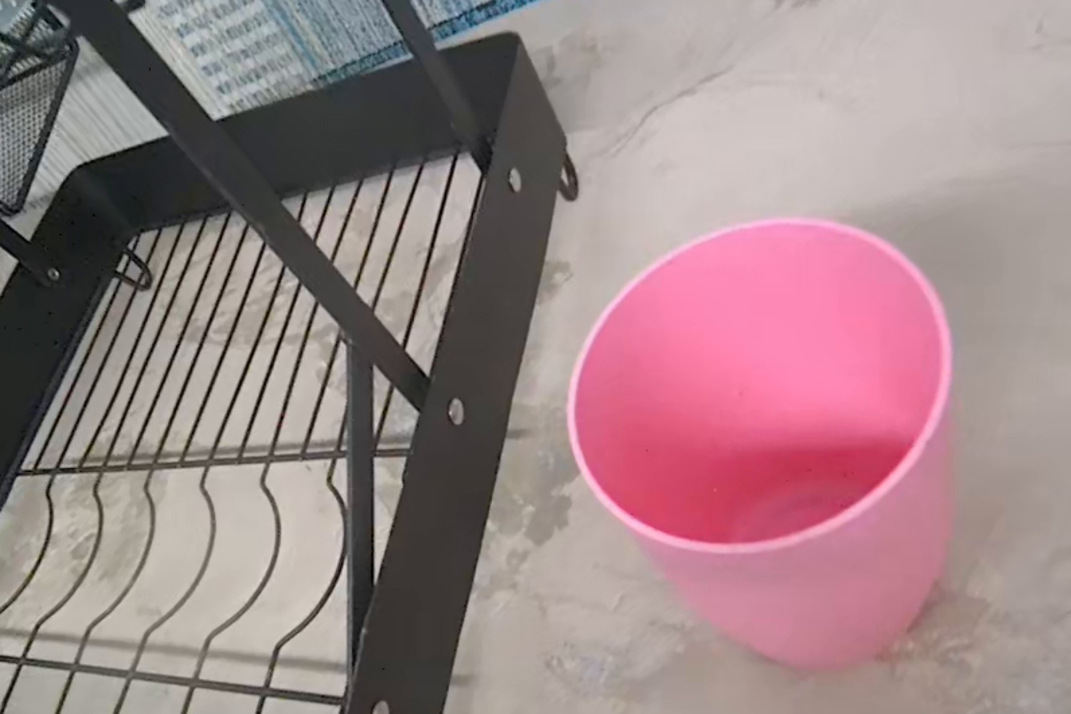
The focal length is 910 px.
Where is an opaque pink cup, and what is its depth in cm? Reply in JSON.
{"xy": [763, 362], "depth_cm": 24.7}
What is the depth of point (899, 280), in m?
0.194
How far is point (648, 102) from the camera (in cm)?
40.2
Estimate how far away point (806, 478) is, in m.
0.280
